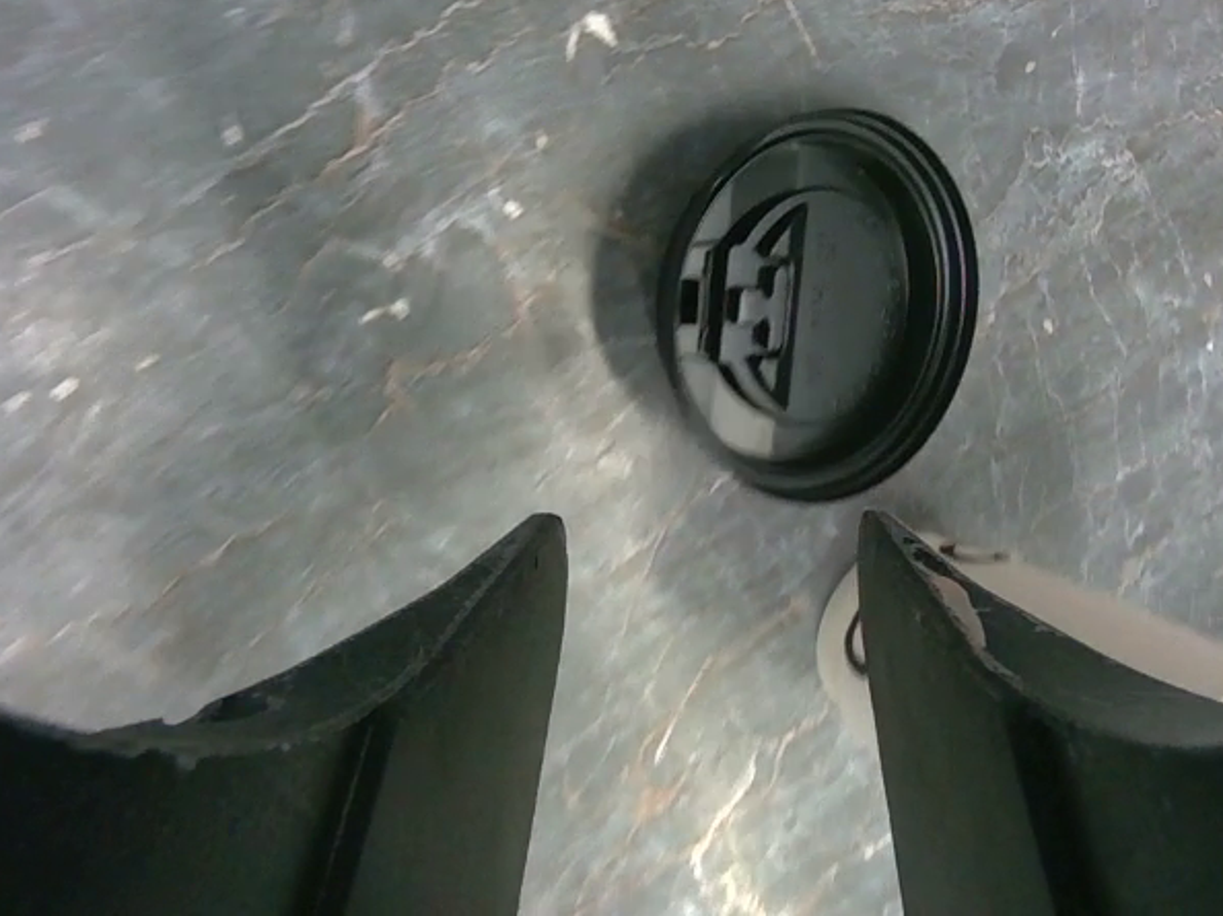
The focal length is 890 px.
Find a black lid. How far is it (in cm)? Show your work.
Position in the image: (818, 283)
Endpoints: (816, 114), (816, 499)
Apparent size = 499 − 114 = 385 px
Real size ≈ 9.4 cm
Depth = focal length × real size ÷ apparent size = 890 × 9.4 ÷ 385 = 21.7 cm
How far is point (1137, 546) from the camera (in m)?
0.318
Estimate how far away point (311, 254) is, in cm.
17.4
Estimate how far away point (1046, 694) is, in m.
0.075
